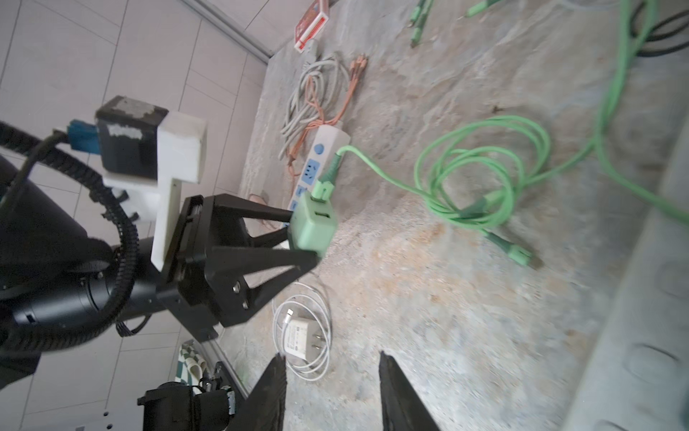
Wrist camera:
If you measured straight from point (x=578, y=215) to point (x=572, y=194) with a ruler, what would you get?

0.6 inches

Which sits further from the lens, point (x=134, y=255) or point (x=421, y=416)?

point (x=134, y=255)

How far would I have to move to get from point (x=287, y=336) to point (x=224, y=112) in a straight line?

23.9 inches

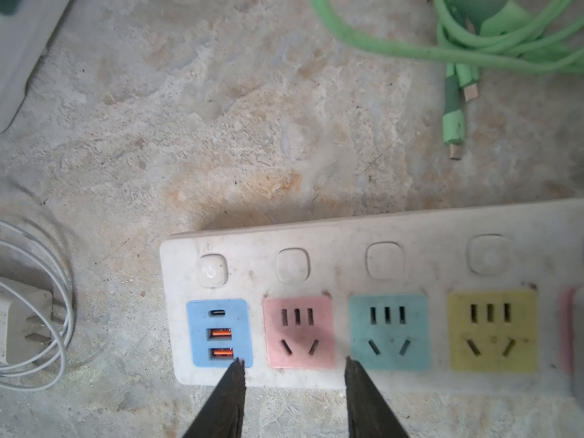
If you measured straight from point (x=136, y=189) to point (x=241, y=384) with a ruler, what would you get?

5.6 inches

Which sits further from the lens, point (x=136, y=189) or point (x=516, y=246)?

point (x=136, y=189)

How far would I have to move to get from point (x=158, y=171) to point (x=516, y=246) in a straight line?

7.7 inches

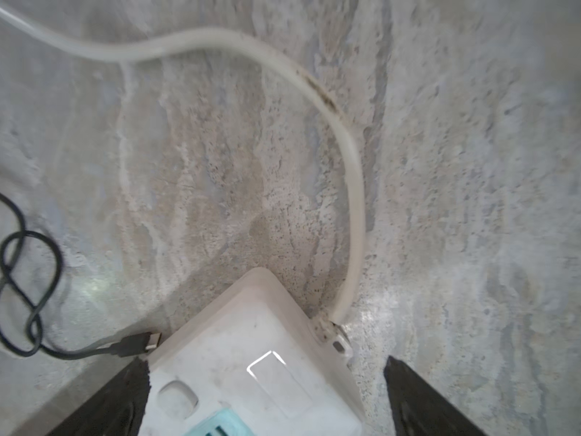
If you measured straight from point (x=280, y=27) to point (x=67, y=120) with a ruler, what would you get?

4.3 inches

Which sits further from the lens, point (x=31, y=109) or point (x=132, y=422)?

point (x=31, y=109)

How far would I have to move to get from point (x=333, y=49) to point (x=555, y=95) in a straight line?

3.6 inches

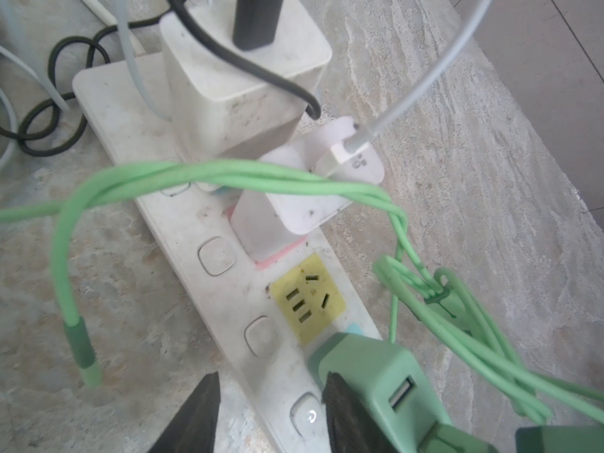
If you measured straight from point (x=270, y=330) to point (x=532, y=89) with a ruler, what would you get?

18.4 inches

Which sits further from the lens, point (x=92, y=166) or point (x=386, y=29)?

point (x=386, y=29)

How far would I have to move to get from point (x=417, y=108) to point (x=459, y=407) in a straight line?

9.6 inches

